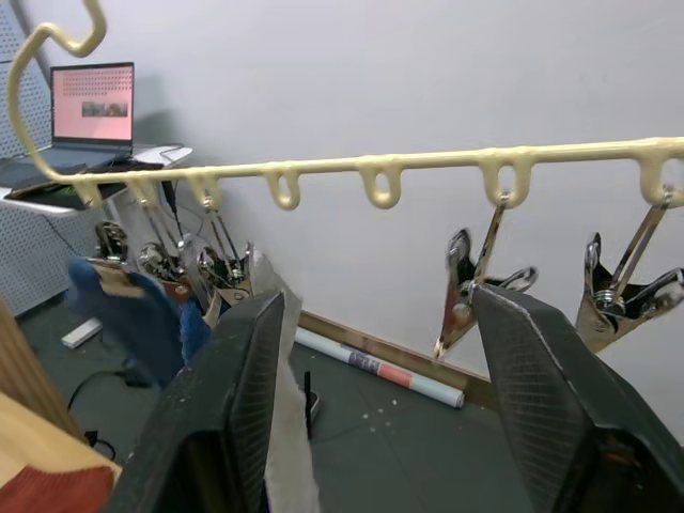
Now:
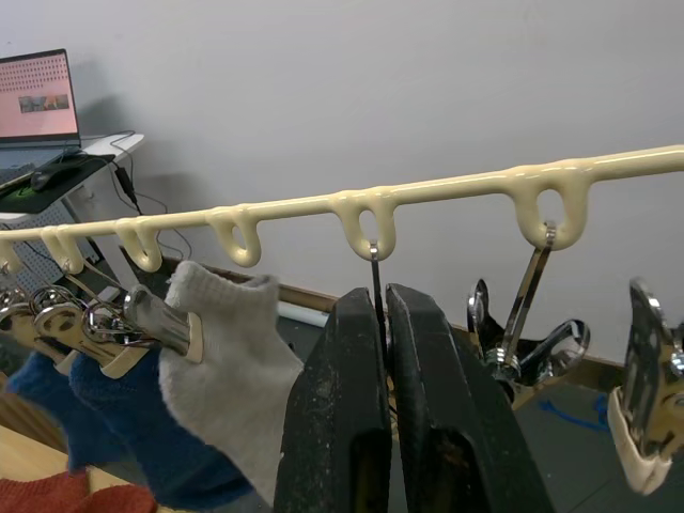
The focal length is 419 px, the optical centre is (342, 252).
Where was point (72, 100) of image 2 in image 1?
[131, 110]
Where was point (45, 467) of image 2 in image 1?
[68, 459]
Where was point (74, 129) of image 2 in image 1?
[128, 136]
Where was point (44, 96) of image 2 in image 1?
[106, 103]
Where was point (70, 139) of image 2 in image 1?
[123, 145]
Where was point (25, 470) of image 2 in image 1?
[48, 460]
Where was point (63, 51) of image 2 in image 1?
[131, 65]
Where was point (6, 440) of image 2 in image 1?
[33, 427]
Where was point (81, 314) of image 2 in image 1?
moved
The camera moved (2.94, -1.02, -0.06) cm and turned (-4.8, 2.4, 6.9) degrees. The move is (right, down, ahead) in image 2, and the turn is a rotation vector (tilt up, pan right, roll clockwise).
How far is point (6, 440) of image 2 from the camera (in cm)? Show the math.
Match in image 1: (33, 427)
Lens distortion: small
Without the rotation = (33, 427) rotated by (4.8, -2.4, -6.9) degrees = (38, 428)
Parallax in x = 38 - 6 = 32 px
Pixels from centre = 38 - 342 = -304 px
Depth = (focal length × move right - pixels from centre × move ahead) / parallax = (419 × 2.94 - (-304) × (-0.06)) / 32 = (1231.86 - 18.24) / 32 = 1213.62 / 32 = 37.9 cm
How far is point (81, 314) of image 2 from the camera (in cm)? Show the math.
Match in image 1: it moved, so can't triangulate
Estimated depth ≈ 14.8 cm
